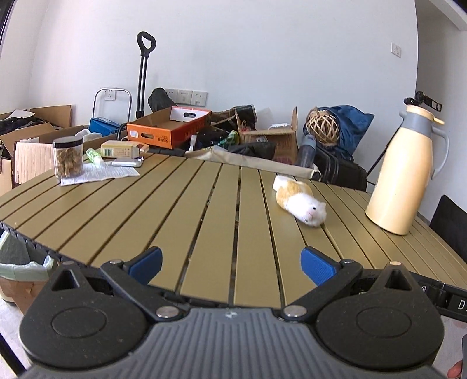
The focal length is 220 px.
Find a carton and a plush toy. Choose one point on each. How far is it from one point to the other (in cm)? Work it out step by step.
Carton: at (284, 136), depth: about 84.6 cm
Plush toy: at (294, 196), depth: about 42.3 cm
Gap in the image plane: about 25.7 cm
Depth gap = 84.6 - 42.3 = 42.3 cm
Total distance = sqrt(gap in the image plane^2 + depth gap^2) = sqrt(25.7^2 + 42.3^2) = 49.5 cm
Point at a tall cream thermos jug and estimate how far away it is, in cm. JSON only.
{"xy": [406, 173], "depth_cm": 37.8}
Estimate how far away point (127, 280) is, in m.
0.077
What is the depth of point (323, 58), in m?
1.022
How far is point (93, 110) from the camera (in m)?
1.162
